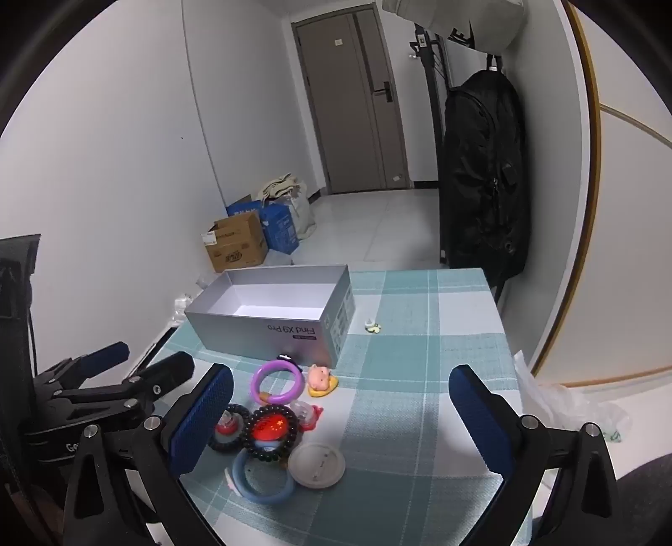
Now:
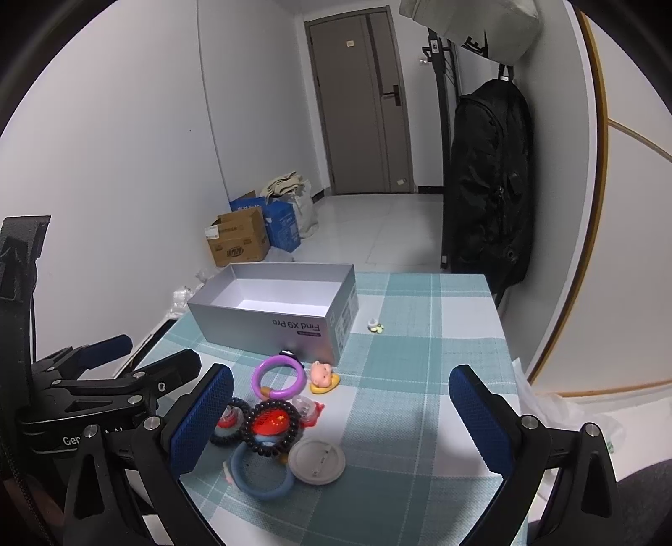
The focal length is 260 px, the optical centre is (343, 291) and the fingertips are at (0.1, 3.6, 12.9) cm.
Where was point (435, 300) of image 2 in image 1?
[432, 296]
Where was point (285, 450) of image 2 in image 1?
[285, 455]
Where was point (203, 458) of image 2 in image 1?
[204, 461]
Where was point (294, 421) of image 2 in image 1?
[292, 425]
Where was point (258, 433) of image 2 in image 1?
[259, 439]
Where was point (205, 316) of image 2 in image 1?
[203, 324]
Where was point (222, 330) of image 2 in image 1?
[220, 337]
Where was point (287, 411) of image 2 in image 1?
[286, 416]
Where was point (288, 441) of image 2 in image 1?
[288, 446]
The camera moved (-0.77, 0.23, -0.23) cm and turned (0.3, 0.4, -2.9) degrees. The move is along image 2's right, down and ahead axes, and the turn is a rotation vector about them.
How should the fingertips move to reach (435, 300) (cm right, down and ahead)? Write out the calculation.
Same point in image 1: (432, 296)
Lens distortion: small
Corrected for the turn = (432, 296) rotated by (-0.3, -0.4, 2.9) degrees = (430, 302)
Disparity in x = 430 - 435 = -5 px, too small to triangulate
Depth ≈ 31.3 cm
Right of the camera ≈ 11.7 cm
Down from the camera ≈ 1.1 cm
From the fingertips = (right, down, depth) - fingertips = (11.7, 1.1, 31.3) - (0.1, 3.6, 12.9) = (11.6, -2.5, 18.4) cm
Between the fingers? no
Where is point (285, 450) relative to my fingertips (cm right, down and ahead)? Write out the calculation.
Same point in image 1: (285, 455)
Lens distortion: too large to triangulate
Depth ≈ 16.8 cm
Right of the camera ≈ -4.4 cm
Down from the camera ≈ 12.2 cm
From the fingertips = (right, down, depth) - fingertips = (-4.4, 12.2, 16.8) - (0.1, 3.6, 12.9) = (-4.5, 8.6, 3.9) cm
Between the fingers? no
